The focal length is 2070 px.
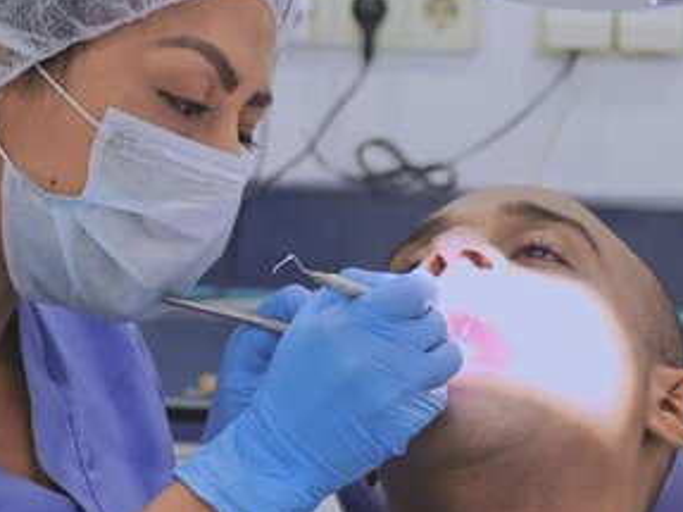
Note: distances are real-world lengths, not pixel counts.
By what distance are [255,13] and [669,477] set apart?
0.58 meters

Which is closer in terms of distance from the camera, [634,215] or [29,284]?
[29,284]

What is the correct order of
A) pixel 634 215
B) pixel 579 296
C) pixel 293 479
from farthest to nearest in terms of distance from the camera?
1. pixel 634 215
2. pixel 579 296
3. pixel 293 479

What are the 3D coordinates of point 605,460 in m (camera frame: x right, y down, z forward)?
(0.21, 0.16, 1.62)

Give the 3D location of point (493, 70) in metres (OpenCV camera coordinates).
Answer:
(0.20, -0.25, 2.78)

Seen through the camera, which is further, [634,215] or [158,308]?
[634,215]

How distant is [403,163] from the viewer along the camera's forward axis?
2785 mm

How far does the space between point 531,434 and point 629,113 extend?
1261 millimetres

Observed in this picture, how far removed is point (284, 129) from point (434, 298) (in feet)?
4.40

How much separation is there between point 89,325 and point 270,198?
1.05 metres

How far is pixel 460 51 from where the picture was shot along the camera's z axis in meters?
2.77

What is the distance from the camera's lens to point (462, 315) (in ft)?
5.31

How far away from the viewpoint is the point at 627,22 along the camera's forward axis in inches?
107

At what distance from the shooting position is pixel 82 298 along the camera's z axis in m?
1.49

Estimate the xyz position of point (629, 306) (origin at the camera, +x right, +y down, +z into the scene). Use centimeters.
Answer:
(23, 4, 167)

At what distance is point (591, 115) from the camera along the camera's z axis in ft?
9.15

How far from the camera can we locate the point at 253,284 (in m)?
2.78

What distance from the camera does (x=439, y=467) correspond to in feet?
5.23

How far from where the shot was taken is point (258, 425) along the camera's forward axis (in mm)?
1412

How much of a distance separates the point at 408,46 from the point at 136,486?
4.03 feet

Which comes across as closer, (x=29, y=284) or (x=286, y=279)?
(x=29, y=284)

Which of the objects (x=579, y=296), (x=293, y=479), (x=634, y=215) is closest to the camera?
(x=293, y=479)

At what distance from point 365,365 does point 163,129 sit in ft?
0.70
